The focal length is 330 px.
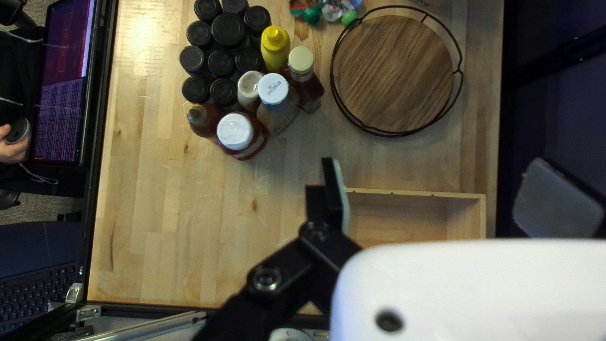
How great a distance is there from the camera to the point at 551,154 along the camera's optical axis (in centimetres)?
71.4

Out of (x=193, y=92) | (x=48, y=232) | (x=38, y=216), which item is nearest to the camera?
(x=193, y=92)

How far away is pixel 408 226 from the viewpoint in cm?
62.6

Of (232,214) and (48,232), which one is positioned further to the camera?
(48,232)

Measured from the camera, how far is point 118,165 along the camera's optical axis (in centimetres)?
64.4

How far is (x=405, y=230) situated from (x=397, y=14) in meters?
0.42

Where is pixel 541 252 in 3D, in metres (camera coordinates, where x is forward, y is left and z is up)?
(0.086, -0.064, -0.023)

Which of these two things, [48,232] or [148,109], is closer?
[148,109]

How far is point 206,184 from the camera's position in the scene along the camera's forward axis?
2.101 feet

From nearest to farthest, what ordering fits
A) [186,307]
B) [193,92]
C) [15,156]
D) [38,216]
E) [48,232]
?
[193,92] < [186,307] < [15,156] < [48,232] < [38,216]

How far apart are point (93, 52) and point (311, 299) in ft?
2.33

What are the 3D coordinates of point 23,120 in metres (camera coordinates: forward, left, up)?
(0.774, 0.638, 0.105)

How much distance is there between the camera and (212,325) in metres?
0.09

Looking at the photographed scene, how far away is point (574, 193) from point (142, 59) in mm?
706

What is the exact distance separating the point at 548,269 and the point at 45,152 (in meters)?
0.85

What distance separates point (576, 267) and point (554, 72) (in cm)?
85.7

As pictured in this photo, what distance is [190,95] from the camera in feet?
1.77

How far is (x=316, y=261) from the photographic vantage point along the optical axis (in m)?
0.11

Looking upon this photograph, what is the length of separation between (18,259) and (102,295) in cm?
38.5

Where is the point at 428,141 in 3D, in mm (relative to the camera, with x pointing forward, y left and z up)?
(642, -255, 46)

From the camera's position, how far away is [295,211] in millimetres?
636

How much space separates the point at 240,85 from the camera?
20.21 inches

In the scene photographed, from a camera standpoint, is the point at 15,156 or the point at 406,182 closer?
the point at 406,182
